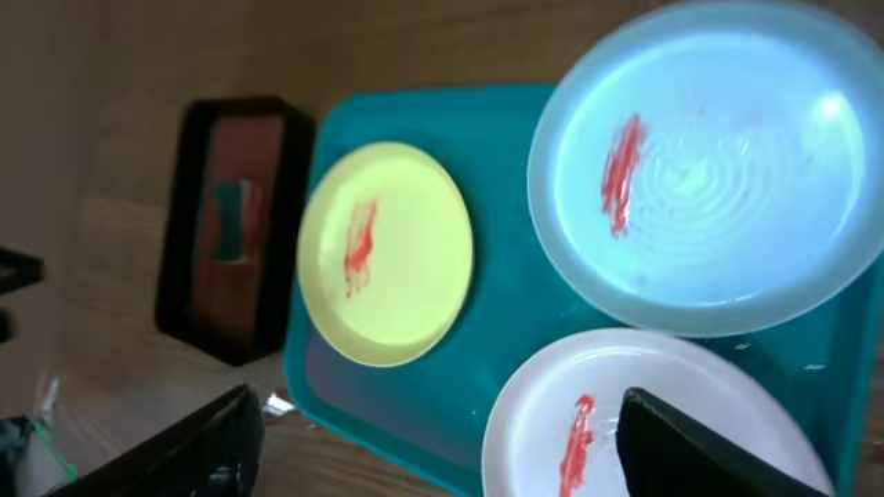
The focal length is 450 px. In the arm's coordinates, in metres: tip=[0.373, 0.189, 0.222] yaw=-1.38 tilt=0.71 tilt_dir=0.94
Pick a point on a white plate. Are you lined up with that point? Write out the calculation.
White plate: pixel (607, 428)
Where the gripper would land, going straight down: (615, 321)
Offset right in the picture ≈ -0.005 m
Offset up in the picture ≈ -0.066 m
Picture right, in the arm's axes = (cos(yaw), sin(yaw)) = (cos(-1.38), sin(-1.38)) = (0.190, -0.982)
Picture up, in the arm's axes = (-sin(yaw), cos(yaw)) = (0.982, 0.190)
Move = offset right × picture right + offset up × picture up = -0.005 × (0.190, -0.982) + (-0.066) × (0.982, 0.190) = (-0.066, -0.008) m
New position = tip + move = (0.373, 0.189) + (-0.066, -0.008) = (0.307, 0.181) m
Length of the move = √((-0.066)² + (-0.008)²) = 0.066 m
Lined up (within 0.02 m)? 0.066 ≥ 0.02, so no
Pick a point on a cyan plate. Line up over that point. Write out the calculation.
Cyan plate: pixel (705, 164)
Where the gripper would land, going straight down: (615, 321)
Offset right in the picture ≈ 0.053 m
Offset up in the picture ≈ 0.096 m
Picture right, in the arm's axes = (cos(yaw), sin(yaw)) = (cos(-1.38), sin(-1.38)) = (0.190, -0.982)
Picture up, in the arm's axes = (-sin(yaw), cos(yaw)) = (0.982, 0.190)
Move = offset right × picture right + offset up × picture up = 0.053 × (0.190, -0.982) + 0.096 × (0.982, 0.190) = (0.104, -0.034) m
New position = tip + move = (0.373, 0.189) + (0.104, -0.034) = (0.477, 0.155) m
Length of the move = √(0.104² + (-0.034)²) = 0.109 m
Lined up before the move (within 0.02 m)? 0.109 ≥ 0.02, so no
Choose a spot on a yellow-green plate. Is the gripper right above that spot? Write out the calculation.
Yellow-green plate: pixel (387, 254)
Where the gripper would land, going straight down: (615, 321)
Offset right in the picture ≈ -0.187 m
Offset up in the picture ≈ 0.047 m
Picture right, in the arm's axes = (cos(yaw), sin(yaw)) = (cos(-1.38), sin(-1.38)) = (0.190, -0.982)
Picture up, in the arm's axes = (-sin(yaw), cos(yaw)) = (0.982, 0.190)
Move = offset right × picture right + offset up × picture up = -0.187 × (0.190, -0.982) + 0.047 × (0.982, 0.190) = (0.011, 0.193) m
New position = tip + move = (0.373, 0.189) + (0.011, 0.193) = (0.384, 0.382) m
Length of the move = √(0.011² + 0.193²) = 0.193 m
Lined up (within 0.02 m)? 0.193 ≥ 0.02, so no
